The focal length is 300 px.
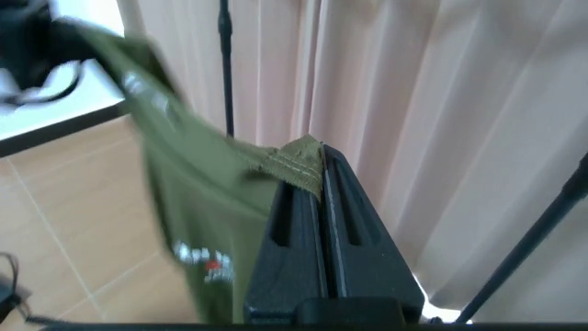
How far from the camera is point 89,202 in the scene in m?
1.275

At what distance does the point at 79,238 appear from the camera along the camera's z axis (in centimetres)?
114.9

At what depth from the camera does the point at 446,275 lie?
38.28 inches

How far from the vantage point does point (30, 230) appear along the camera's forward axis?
119.1cm

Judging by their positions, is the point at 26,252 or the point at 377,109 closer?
the point at 377,109

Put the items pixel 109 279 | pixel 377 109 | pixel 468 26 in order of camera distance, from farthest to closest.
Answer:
pixel 109 279
pixel 377 109
pixel 468 26

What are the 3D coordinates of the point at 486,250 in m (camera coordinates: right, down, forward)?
(0.554, 0.244, 0.846)

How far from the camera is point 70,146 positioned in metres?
1.565

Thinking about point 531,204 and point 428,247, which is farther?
point 428,247

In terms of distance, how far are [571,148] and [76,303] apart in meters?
1.417

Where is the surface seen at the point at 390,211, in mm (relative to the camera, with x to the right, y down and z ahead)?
(325, 151, 984)

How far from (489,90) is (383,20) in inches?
10.69

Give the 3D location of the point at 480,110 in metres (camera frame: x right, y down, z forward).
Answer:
(0.413, -0.119, 0.654)

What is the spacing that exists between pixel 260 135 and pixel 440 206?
635 mm

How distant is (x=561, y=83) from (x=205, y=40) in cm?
97.3

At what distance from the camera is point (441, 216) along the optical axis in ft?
2.832

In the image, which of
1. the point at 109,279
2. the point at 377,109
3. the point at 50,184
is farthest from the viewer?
the point at 50,184

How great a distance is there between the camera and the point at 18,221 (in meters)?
1.224

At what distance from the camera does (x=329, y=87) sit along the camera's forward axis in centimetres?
84.2

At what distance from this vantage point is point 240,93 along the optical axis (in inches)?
43.19

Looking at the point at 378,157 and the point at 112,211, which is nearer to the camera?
the point at 378,157

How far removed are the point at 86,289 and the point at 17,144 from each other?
3.545 feet

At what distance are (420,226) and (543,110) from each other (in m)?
0.461
